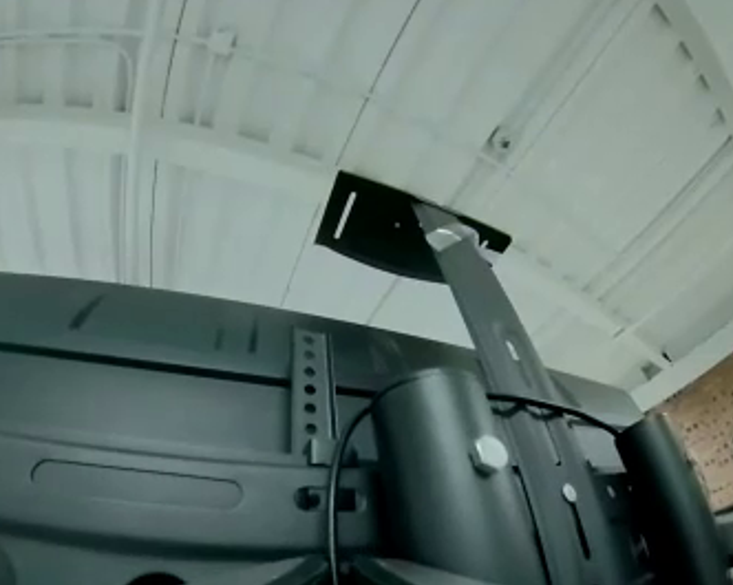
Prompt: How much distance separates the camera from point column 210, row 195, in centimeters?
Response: Approximately 145.3 cm.

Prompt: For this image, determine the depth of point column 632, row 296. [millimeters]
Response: Approximately 2227 mm.

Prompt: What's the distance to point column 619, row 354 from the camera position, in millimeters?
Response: Approximately 2660 mm.

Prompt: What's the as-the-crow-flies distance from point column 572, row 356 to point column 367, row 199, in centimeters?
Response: Approximately 286.0 cm.

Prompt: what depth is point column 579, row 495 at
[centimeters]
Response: Approximately 16.1 cm.

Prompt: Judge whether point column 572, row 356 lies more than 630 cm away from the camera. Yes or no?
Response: No.

